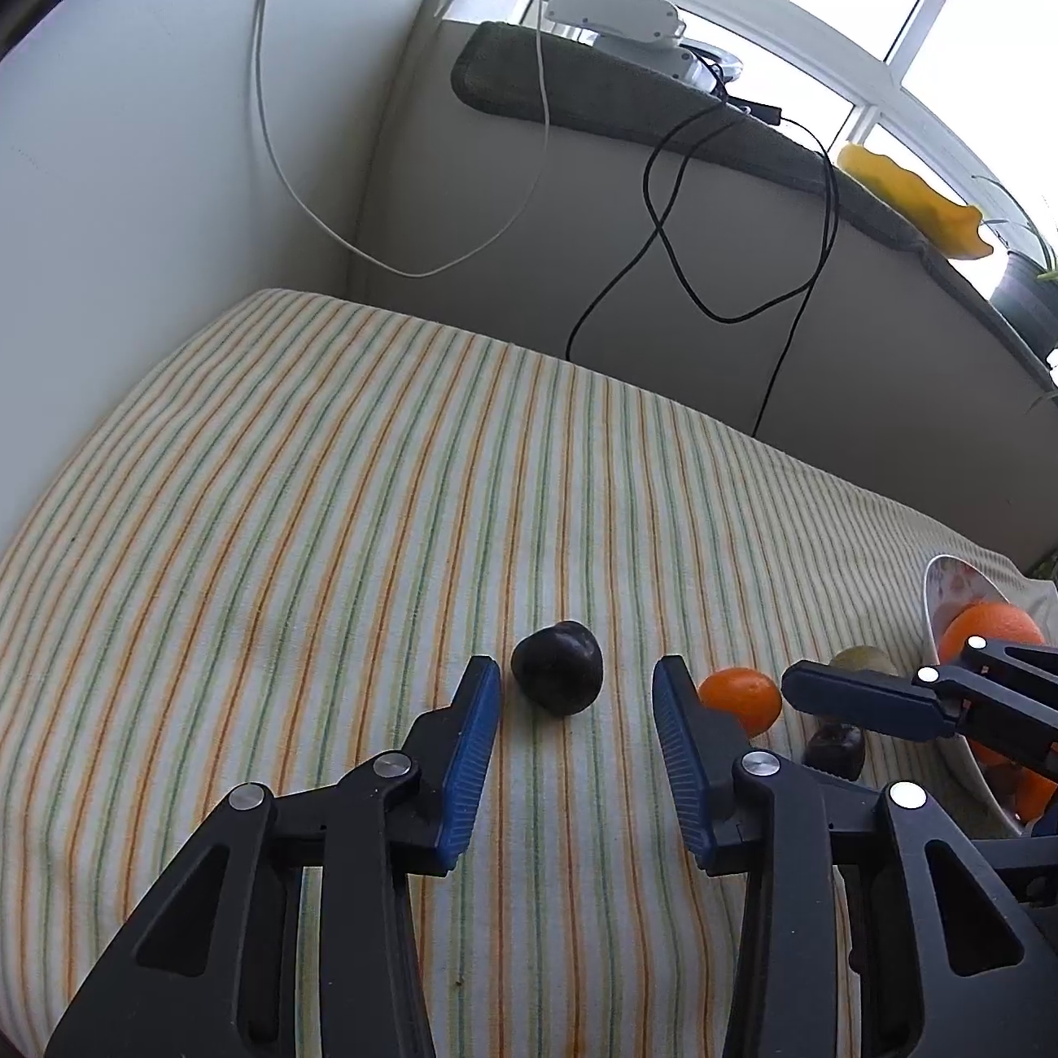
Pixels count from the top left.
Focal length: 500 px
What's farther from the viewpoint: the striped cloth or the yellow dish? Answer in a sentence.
Between the striped cloth and the yellow dish, the one lying at greater depth is the yellow dish.
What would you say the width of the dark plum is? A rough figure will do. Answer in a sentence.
To fit around the dark plum, the fingers should spread 24 mm.
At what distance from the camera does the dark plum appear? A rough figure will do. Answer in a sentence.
The distance from the camera to the dark plum comes out to 126 mm.
